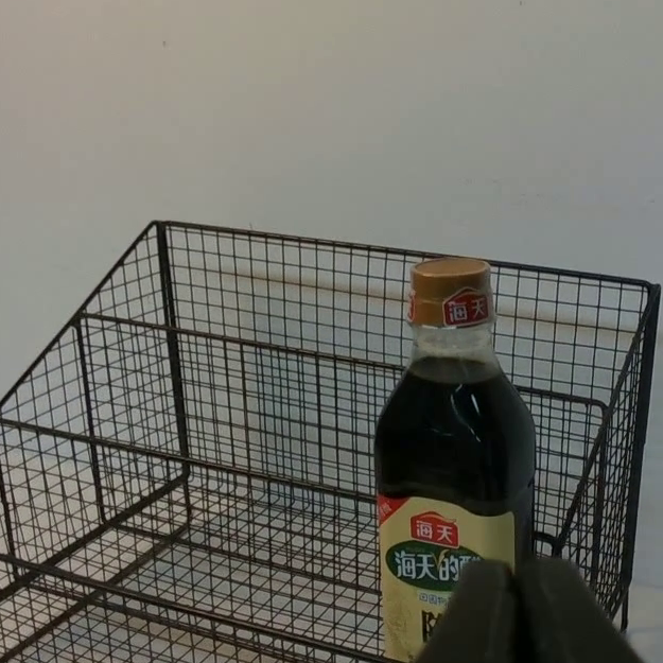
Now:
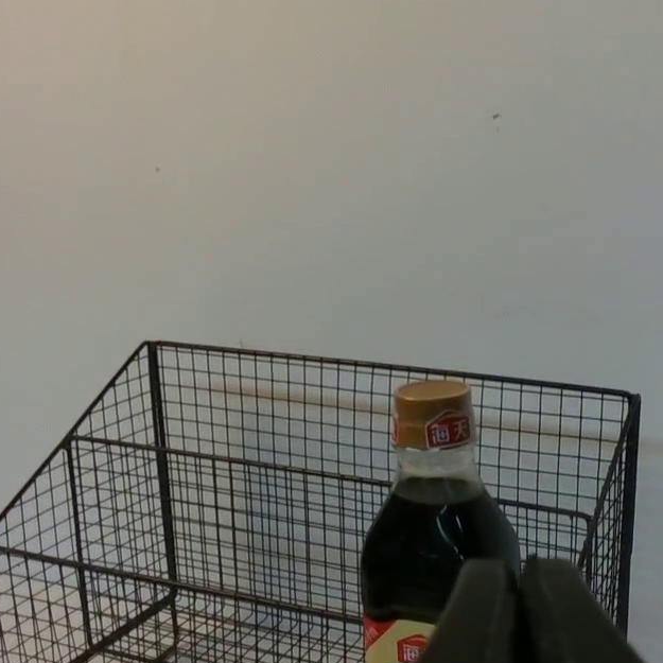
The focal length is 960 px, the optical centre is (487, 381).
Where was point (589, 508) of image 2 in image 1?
[604, 397]
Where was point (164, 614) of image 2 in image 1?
[177, 493]
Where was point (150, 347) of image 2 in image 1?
[158, 227]
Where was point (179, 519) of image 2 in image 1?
[191, 400]
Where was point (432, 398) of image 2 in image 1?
[450, 275]
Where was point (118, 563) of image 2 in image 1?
[130, 441]
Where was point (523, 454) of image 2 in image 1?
[538, 343]
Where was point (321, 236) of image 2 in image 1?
[335, 111]
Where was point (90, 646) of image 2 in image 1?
[104, 521]
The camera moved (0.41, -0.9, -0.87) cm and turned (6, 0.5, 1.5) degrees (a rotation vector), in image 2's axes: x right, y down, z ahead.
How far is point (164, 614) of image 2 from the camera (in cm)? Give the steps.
Same point in image 1: (177, 493)
Lens distortion: small
Without the rotation = (177, 493) rotated by (-6, -0.5, -1.5) degrees = (166, 605)
Disparity in y = 605 - 614 = -9 px, too small to triangulate
Estimated depth ~ 77.9 cm
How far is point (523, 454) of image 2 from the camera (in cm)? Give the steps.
Same point in image 1: (538, 343)
Lens distortion: small
Without the rotation = (538, 343) rotated by (-6, -0.5, -1.5) degrees = (530, 442)
Disparity in y = 442 - 454 = -12 px
Pixels from centre = 442 - 381 = 61 px
Depth = (focal length * move down - pixels from centre * move ahead) / disparity = (960 * (-0.9) - 61 * (-0.87)) / (-12) = (-864 - (-53.07)) / (-12) = -810.93 / (-12) = 67.6 cm
